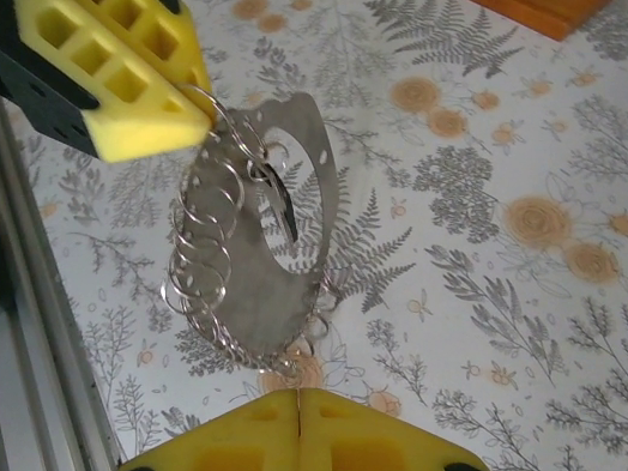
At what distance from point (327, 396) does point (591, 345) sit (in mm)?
253

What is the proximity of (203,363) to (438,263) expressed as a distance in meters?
0.169

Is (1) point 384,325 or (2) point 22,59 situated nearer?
(2) point 22,59

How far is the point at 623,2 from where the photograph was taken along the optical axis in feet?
1.372

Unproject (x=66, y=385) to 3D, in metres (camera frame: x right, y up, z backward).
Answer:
(-0.170, -0.103, -0.312)

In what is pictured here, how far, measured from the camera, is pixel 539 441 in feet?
0.845

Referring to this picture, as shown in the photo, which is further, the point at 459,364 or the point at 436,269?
the point at 436,269

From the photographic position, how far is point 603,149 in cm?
34.6

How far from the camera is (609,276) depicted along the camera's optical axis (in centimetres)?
29.8

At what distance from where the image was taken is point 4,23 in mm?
120

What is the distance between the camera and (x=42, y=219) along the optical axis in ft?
1.251

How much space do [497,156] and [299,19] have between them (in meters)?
0.247

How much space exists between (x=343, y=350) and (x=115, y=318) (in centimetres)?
16.3

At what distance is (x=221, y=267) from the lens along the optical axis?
0.175m

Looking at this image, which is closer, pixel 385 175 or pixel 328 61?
pixel 385 175

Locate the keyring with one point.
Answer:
(265, 247)

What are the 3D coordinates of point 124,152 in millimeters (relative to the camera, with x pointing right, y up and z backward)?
(-62, 27, -149)

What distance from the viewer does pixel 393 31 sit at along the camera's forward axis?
0.439 meters
